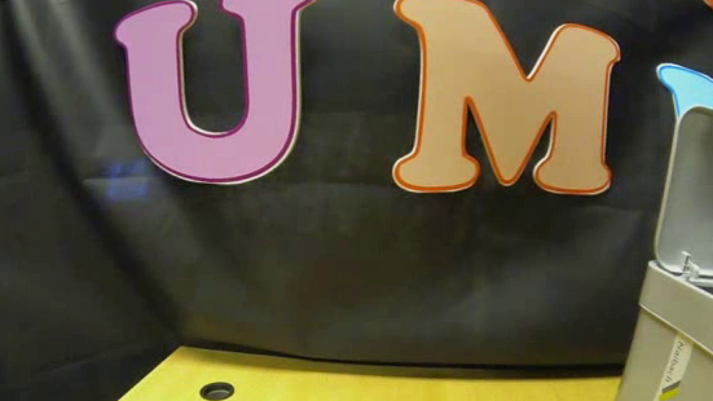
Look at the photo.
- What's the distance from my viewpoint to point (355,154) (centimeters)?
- 49.9 centimeters.
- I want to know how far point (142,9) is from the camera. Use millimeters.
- 474 millimeters.
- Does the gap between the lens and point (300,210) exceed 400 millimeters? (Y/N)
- Y.
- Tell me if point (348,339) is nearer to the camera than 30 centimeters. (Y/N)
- N.
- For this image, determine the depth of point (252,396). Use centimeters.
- 48.8 centimeters.
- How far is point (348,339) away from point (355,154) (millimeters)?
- 288 millimeters.
